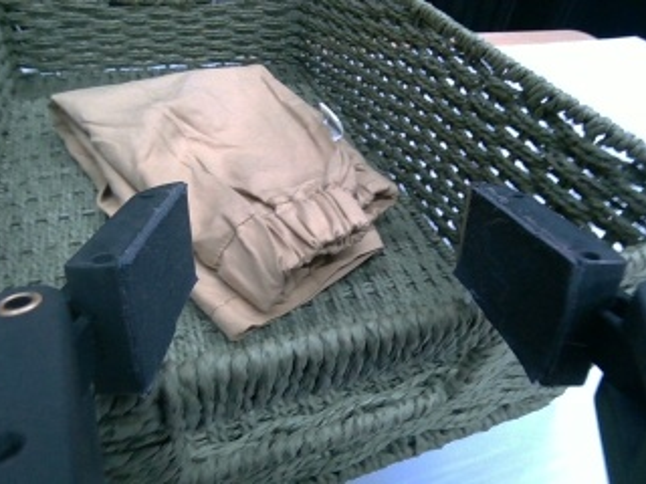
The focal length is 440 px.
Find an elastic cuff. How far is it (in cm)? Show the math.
Location: (313, 222)
Edge pixels: (274, 242), (361, 208)
Size in the image = sqrt((361 - 274)**2 + (242 - 208)**2) = 93 px
True size ~ 4.7 cm
Depth = focal length * true size / size in the image = 440 * 4.7 / 93 = 22.2 cm
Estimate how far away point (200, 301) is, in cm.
20.9
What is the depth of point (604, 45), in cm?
62.0
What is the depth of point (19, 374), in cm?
5.7
